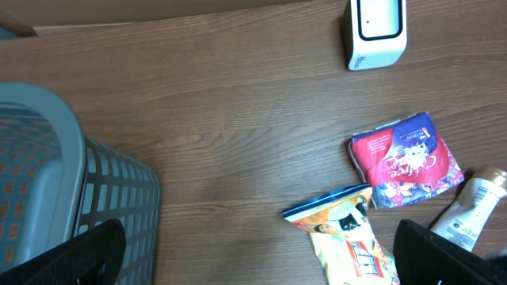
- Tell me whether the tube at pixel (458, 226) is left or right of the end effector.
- right
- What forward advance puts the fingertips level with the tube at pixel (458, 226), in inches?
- 8.9 in
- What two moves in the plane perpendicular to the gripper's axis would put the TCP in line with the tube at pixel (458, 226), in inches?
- right 12.3 in / down 8.5 in
